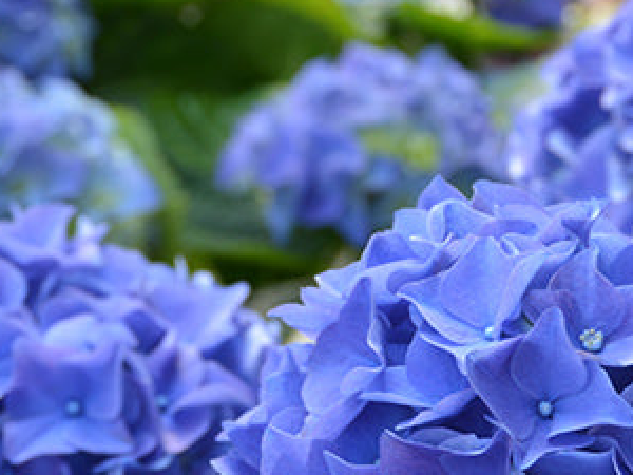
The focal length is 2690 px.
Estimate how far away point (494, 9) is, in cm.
127.4
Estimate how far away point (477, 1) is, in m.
1.28
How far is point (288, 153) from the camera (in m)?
1.08
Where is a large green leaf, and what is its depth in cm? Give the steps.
Pixel: (205, 20)
Opposite edges: (93, 13), (359, 30)
Size in pixels = sqrt((359 - 93)^2 + (30 - 13)^2) = 267 px
Real size ≈ 12.5 cm
Distance from the camera = focal length * real size / size in pixels = 2690 * 12.5 / 267 = 125.9 cm
